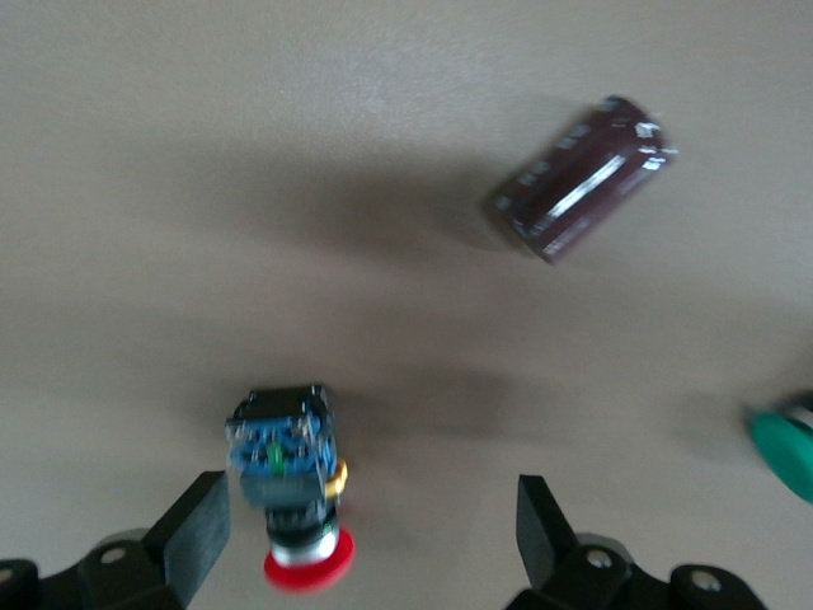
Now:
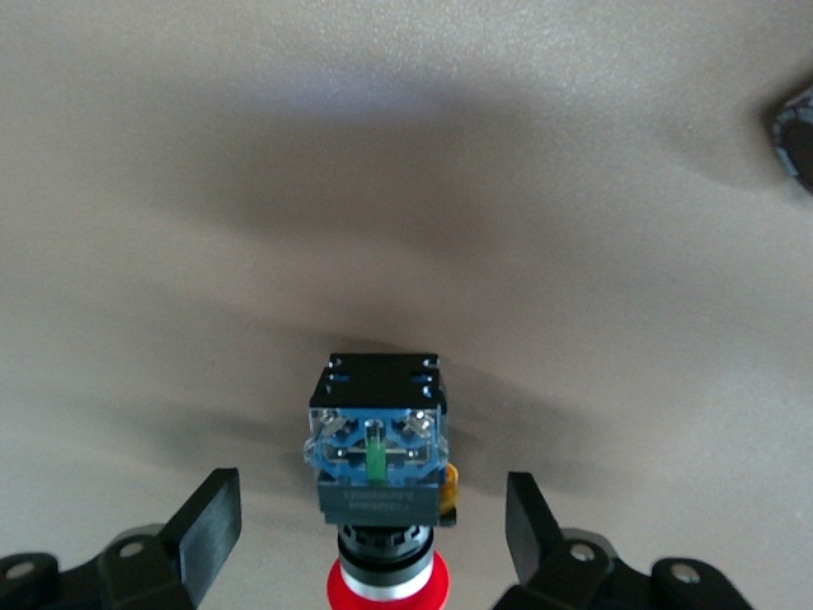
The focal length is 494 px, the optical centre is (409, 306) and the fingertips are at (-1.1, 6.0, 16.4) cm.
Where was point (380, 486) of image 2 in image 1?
[280, 477]
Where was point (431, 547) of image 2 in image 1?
[333, 520]
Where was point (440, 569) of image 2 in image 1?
[346, 543]
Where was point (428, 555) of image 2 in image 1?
[332, 527]
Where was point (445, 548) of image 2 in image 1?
[346, 520]
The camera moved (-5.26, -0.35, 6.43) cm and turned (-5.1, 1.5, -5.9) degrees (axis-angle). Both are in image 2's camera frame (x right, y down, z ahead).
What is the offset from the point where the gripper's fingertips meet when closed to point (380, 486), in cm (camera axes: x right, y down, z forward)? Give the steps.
Match in image 1: (280, 477)
Lens distortion: small
Corrected for the turn = (280, 477) rotated by (5.1, -1.5, 5.9) degrees = (255, 416)
Shift in x = 255 - 380 = -125 px
Pixels from centre = 255 - 409 = -154 px
Depth = (focal length × move right - pixels from centre × move ahead) / shift = (494 × (-5.26) - (-154) × 6.43) / (-125) = (-2598.44 - (-990.22)) / (-125) = -1608.22 / (-125) = 12.9 cm
Right of the camera = (x - centre x) × depth / focal length = (380 - 409) × 12.9 / 494 = -0.8 cm
Down from the camera = (y - centre y) × depth / focal length = (486 - 306) × 12.9 / 494 = 4.7 cm
Offset = (right, down, depth) - fingertips = (-0.8, 4.7, 12.9) - (-1.1, 6.0, 16.4) = (0.3, -1.3, -3.5) cm
Between the fingers? maybe
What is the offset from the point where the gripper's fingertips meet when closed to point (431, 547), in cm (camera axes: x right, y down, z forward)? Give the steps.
Match in image 1: (333, 520)
Lens distortion: small
Corrected for the turn = (333, 520) rotated by (5.1, -1.5, 5.9) degrees = (304, 461)
Shift in x = 304 - 431 = -127 px
Pixels from centre = 304 - 409 = -105 px
Depth = (focal length × move right - pixels from centre × move ahead) / shift = (494 × (-5.26) - (-105) × 6.43) / (-127) = (-2598.44 - (-675.15)) / (-127) = -1923.29 / (-127) = 15.1 cm
Right of the camera = (x - centre x) × depth / focal length = (431 - 409) × 15.1 / 494 = 0.7 cm
Down from the camera = (y - centre y) × depth / focal length = (547 - 306) × 15.1 / 494 = 7.4 cm
Offset = (right, down, depth) - fingertips = (0.7, 7.4, 15.1) - (-1.1, 6.0, 16.4) = (1.8, 1.4, -1.3) cm
Between the fingers? maybe
